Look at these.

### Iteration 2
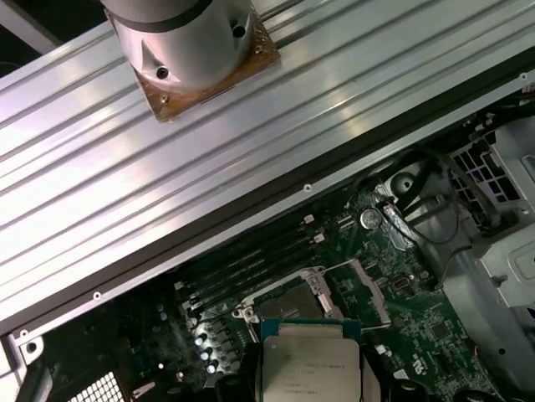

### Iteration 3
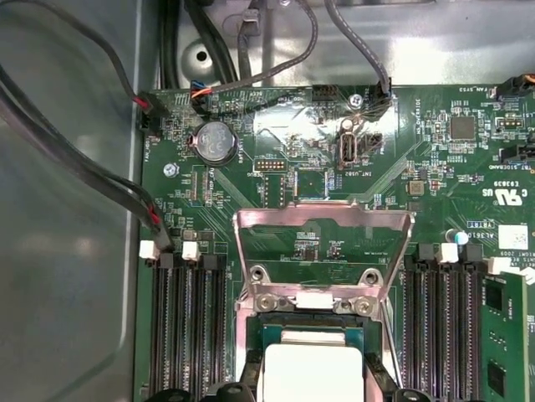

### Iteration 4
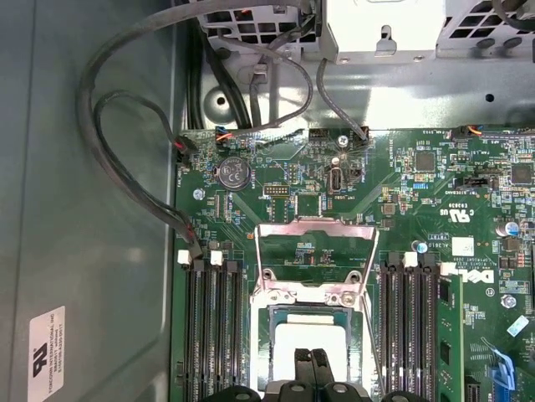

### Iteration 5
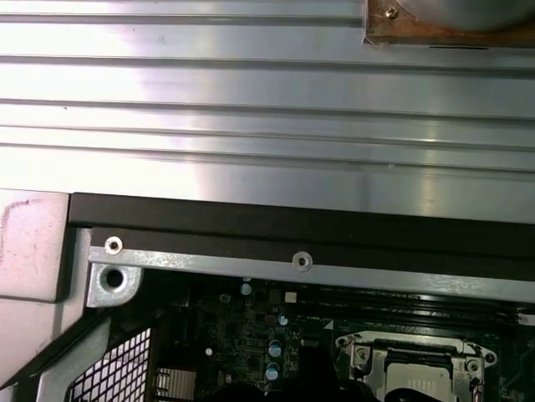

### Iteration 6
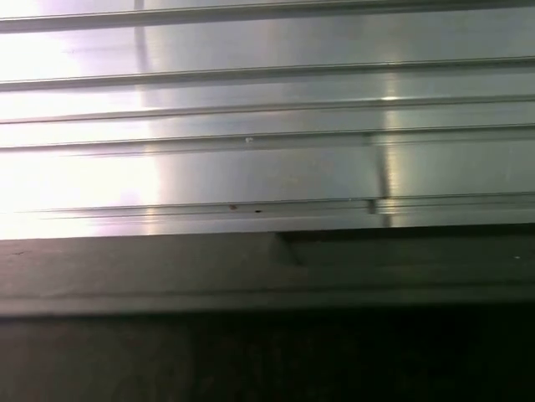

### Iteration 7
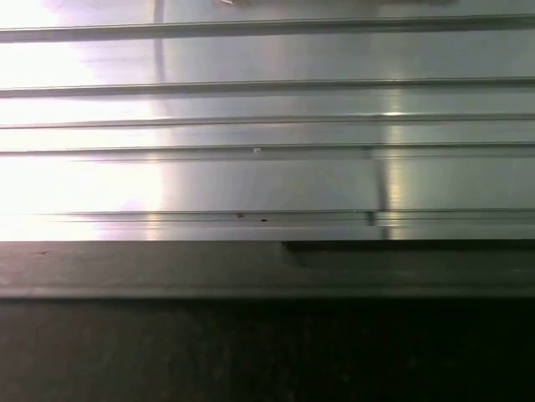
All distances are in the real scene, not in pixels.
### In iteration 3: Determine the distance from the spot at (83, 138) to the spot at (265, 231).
About 8.7 centimeters.

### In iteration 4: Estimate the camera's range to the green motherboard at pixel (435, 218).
20.2 centimeters, roughly.

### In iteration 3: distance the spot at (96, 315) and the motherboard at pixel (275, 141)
It comes to 11.2 centimeters.

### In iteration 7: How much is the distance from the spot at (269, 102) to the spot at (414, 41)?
Straight line: 8.6 centimeters.

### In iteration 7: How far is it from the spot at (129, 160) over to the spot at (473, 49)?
Best guess: 20.9 centimeters.

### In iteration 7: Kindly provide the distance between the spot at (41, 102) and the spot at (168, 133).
It comes to 7.6 centimeters.

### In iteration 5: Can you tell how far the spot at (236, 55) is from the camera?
The spot at (236, 55) sits about 25.6 centimeters away.

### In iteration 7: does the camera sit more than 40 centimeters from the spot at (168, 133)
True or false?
false

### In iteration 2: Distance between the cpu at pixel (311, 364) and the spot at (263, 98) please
Straight line: 22.6 centimeters.

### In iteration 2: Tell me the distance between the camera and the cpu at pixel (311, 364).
Close to 13.6 centimeters.

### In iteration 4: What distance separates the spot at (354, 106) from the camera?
That's 22.1 centimeters.

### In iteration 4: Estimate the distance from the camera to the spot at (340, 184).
Looks like 20.4 centimeters.

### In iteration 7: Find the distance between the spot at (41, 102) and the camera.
I'd estimate 19.1 centimeters.

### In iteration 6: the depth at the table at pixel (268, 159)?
Depth: 19.9 centimeters.

